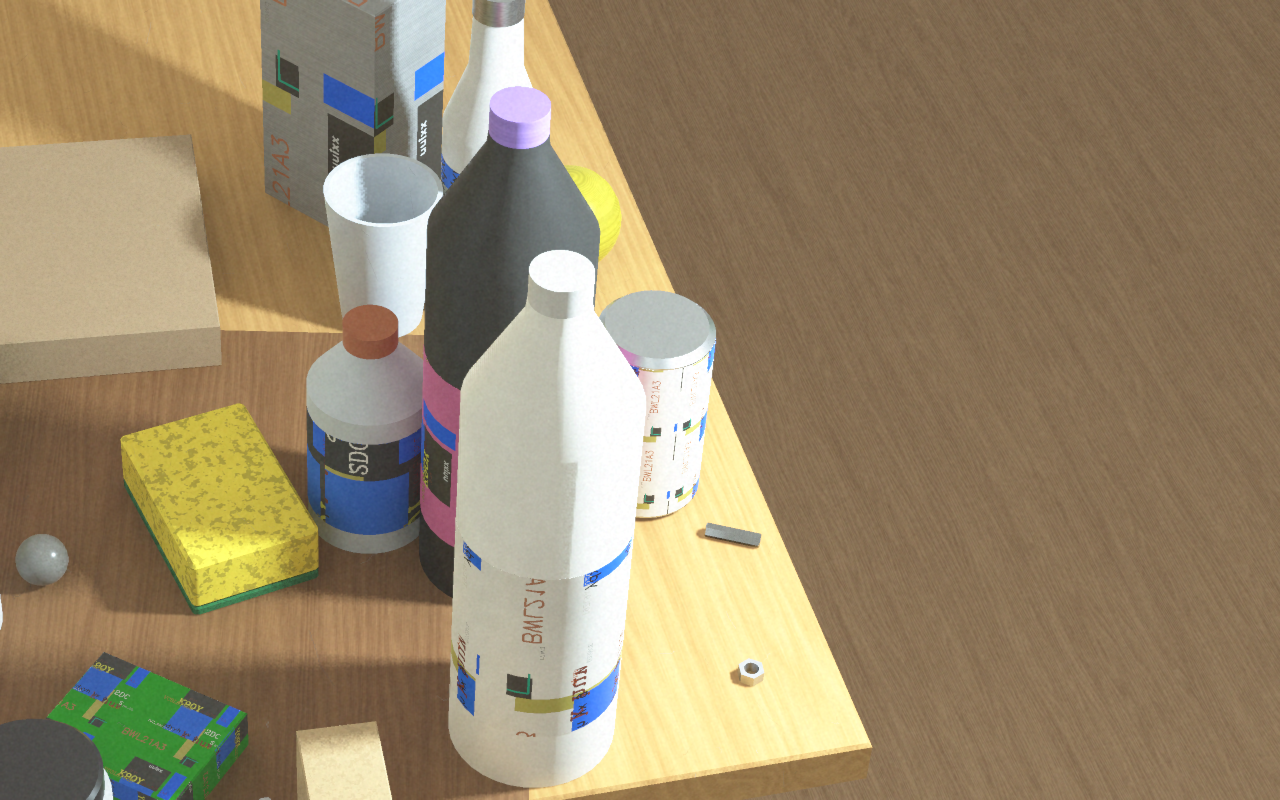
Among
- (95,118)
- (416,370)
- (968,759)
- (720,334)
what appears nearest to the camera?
(416,370)

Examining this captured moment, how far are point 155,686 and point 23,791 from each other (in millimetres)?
188

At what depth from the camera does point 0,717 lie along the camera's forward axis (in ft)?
4.692

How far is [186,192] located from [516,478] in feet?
1.705

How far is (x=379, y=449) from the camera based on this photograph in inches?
58.43

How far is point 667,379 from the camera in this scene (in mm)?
1498

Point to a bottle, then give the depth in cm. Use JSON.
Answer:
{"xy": [365, 436], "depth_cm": 147.7}

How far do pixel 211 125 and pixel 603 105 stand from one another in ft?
4.661

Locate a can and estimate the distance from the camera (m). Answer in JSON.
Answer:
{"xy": [671, 387], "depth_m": 1.503}

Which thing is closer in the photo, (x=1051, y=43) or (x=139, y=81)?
(x=139, y=81)

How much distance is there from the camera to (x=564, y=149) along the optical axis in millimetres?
1827

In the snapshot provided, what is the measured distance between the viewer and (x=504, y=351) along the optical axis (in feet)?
4.157

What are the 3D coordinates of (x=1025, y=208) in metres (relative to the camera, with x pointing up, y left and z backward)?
(0.218, -0.439, -3.121)

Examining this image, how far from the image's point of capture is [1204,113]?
10.777 feet

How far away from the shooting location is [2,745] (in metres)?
1.254

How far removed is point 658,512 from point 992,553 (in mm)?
1189

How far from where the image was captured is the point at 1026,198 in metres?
3.135

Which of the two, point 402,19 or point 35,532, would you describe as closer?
point 35,532

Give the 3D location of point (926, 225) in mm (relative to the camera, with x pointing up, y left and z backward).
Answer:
(196, -322, -3085)
